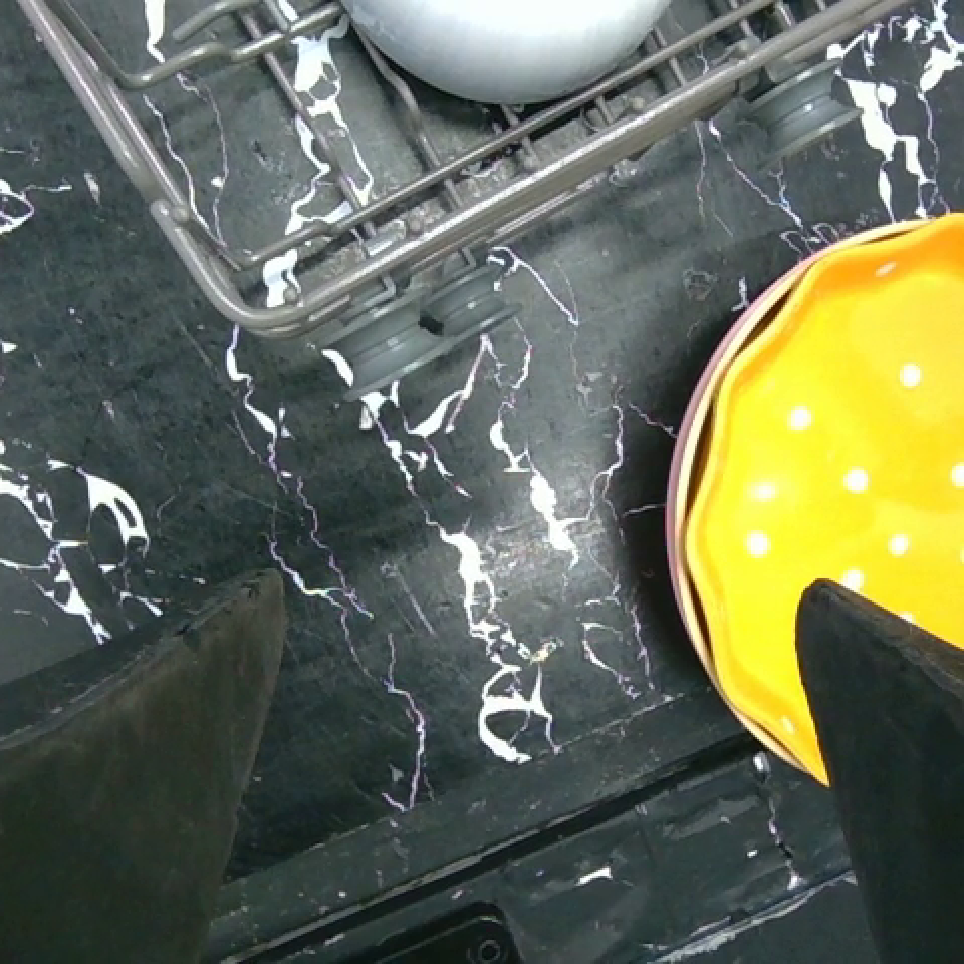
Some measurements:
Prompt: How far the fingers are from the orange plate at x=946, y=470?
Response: 0.209 m.

